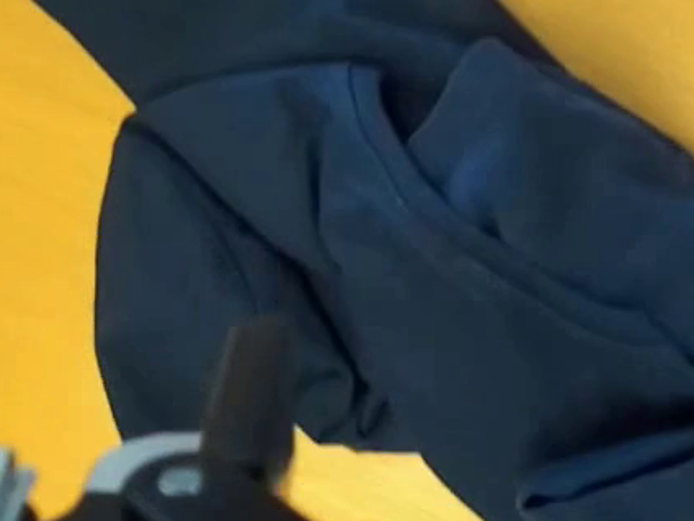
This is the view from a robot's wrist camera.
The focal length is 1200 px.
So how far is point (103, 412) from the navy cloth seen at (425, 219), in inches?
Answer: 9.5 inches
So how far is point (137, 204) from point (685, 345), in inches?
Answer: 9.3 inches
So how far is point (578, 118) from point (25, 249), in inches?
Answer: 12.0 inches
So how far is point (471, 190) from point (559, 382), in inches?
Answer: 3.0 inches
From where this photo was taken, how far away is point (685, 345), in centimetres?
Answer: 41.2 centimetres
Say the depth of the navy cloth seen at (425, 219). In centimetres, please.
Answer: 43.7 centimetres
